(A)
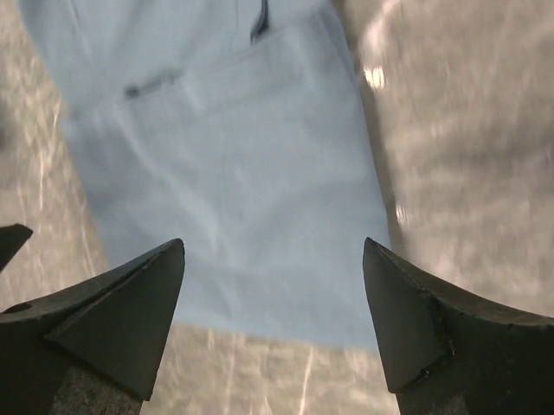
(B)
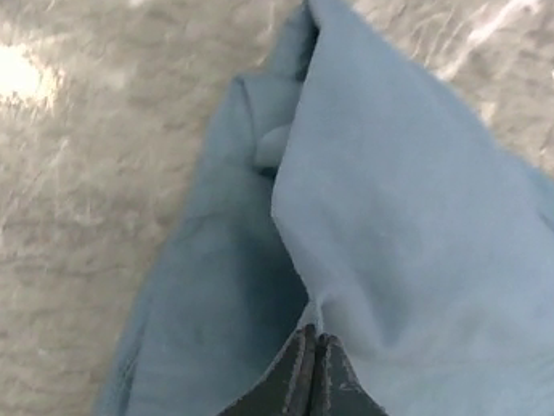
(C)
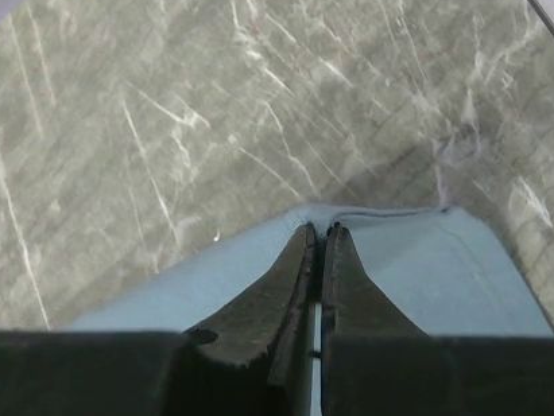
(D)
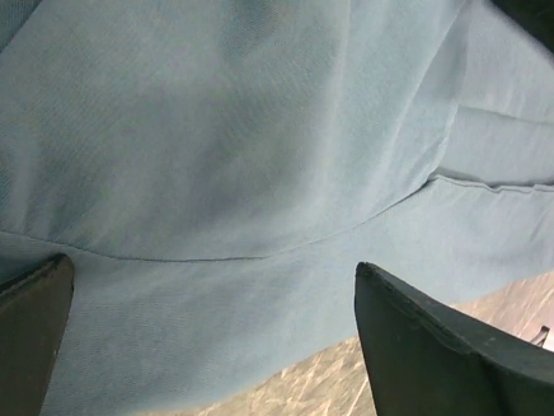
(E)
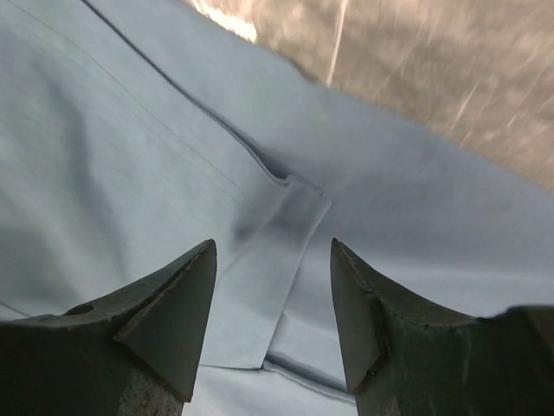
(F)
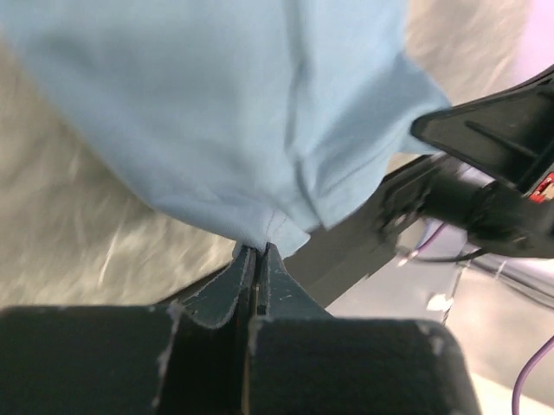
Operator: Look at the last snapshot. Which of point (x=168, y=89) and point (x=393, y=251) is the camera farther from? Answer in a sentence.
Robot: Point (x=393, y=251) is more distant.
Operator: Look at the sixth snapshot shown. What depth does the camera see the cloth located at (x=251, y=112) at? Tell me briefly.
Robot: Around 0.204 meters.
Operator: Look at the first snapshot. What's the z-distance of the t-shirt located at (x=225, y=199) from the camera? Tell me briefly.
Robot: Close to 0.271 meters.
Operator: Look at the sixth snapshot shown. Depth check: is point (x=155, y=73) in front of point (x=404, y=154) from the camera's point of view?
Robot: yes
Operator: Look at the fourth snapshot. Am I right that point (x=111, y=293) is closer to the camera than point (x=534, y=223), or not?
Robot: yes
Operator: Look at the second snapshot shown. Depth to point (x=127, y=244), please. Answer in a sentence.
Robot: The depth is 0.233 meters.
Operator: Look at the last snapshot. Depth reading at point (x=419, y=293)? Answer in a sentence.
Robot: I'd estimate 0.610 meters.
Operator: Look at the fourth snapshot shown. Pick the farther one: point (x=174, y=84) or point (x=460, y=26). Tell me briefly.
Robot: Farther: point (x=460, y=26)
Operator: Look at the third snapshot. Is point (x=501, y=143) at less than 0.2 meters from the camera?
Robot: no
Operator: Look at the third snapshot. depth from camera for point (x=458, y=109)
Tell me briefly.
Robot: 0.288 meters, roughly.
